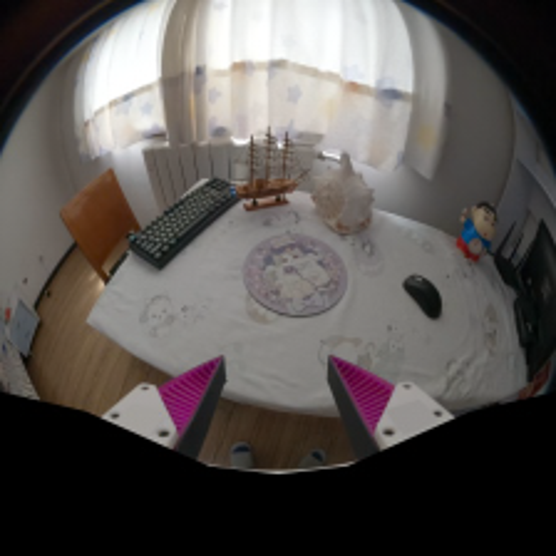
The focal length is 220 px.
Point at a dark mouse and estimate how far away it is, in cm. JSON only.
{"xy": [423, 296], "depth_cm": 41.1}
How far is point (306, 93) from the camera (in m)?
0.57
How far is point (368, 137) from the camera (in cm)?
59.2
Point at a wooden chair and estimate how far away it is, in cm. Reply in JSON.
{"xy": [103, 219], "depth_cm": 70.5}
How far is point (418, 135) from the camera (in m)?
0.55
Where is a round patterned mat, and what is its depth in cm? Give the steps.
Location: (294, 271)
Edges: (244, 275), (346, 275)
Size in pixels = 346 - 244 = 102 px
True size ≈ 21.9 cm
Distance = focal length × true size / size in pixels = 220 × 21.9 / 102 = 47.2 cm
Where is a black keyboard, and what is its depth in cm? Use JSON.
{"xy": [184, 222], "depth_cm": 49.2}
